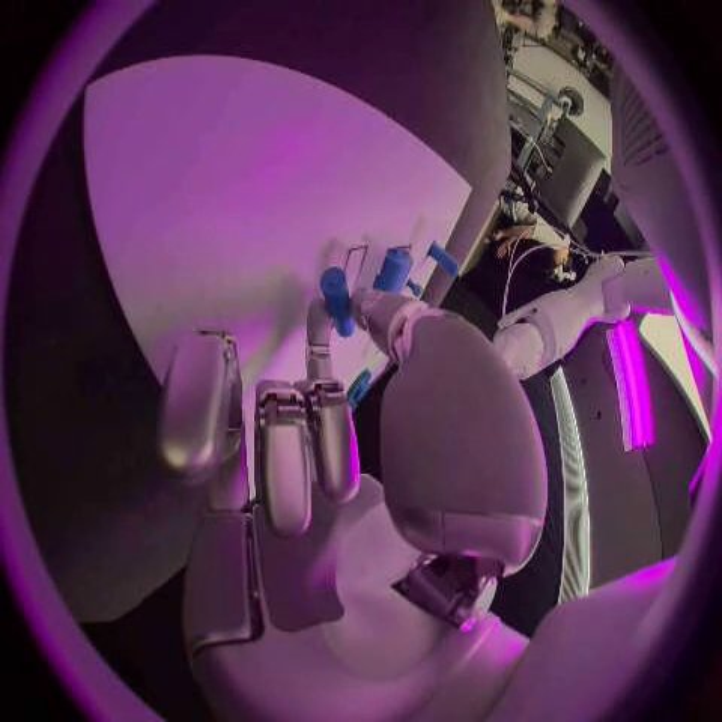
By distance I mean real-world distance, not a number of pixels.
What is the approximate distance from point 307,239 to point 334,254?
2.7 cm

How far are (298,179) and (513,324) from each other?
0.43 m

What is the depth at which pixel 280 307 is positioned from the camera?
0.12 metres

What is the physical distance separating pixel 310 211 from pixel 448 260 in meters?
0.20

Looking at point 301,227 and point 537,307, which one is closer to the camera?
point 301,227

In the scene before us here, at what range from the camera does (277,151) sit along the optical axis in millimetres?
60

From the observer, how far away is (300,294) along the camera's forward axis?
4.81 inches

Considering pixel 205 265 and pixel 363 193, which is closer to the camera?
pixel 205 265

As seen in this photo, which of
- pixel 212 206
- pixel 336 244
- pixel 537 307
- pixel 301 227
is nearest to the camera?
pixel 212 206

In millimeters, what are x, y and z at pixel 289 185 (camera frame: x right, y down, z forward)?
(-29, -61, 74)

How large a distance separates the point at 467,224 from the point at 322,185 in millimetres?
395

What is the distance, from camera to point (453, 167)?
0.558ft

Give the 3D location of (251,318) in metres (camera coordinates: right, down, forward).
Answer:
(-0.057, -0.018, 0.102)

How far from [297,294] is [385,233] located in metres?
0.09

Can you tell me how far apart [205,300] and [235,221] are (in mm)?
31

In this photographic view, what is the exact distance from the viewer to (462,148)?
160 mm

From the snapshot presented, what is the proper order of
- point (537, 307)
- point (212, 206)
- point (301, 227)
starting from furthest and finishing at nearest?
1. point (537, 307)
2. point (301, 227)
3. point (212, 206)

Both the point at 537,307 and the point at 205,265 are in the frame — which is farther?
the point at 537,307

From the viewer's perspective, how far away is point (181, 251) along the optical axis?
0.178 feet

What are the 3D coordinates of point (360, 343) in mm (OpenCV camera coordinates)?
(5, -16, 261)

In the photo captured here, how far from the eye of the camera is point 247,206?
2.61 inches

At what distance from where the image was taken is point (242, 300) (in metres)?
0.09

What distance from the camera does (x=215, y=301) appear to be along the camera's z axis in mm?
79
